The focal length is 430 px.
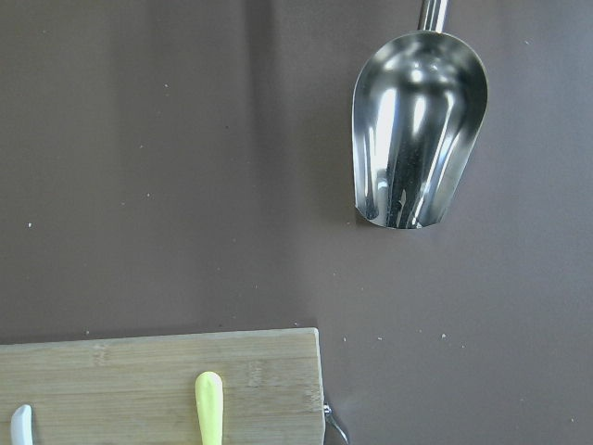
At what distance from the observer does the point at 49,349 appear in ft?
1.202

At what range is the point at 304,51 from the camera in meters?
0.359

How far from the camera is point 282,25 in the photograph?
360 mm

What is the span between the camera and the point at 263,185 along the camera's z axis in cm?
36.3

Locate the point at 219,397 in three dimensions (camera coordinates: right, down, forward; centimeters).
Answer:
(-6.3, 14.2, 34.5)

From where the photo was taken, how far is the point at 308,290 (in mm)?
360

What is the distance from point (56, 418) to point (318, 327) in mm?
237

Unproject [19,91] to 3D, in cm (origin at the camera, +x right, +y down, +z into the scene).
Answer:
(-25.0, -11.7, 38.3)

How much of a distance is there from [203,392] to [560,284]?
0.297 metres

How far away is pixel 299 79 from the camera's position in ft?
1.178

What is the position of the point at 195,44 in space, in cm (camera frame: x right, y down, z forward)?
(-8.7, -15.2, 36.7)

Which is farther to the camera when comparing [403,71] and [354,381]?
[354,381]

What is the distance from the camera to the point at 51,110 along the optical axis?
0.381 m

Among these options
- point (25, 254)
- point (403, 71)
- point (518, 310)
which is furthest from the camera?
point (25, 254)

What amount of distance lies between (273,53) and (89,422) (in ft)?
1.146

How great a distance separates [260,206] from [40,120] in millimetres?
214

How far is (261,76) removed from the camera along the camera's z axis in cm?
36.2

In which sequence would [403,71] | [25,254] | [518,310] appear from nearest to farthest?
[403,71] → [518,310] → [25,254]

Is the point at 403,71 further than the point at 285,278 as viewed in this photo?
No

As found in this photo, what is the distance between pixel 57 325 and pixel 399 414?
1.007 ft

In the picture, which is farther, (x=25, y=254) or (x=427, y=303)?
(x=25, y=254)

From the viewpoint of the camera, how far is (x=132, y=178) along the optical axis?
1.227ft
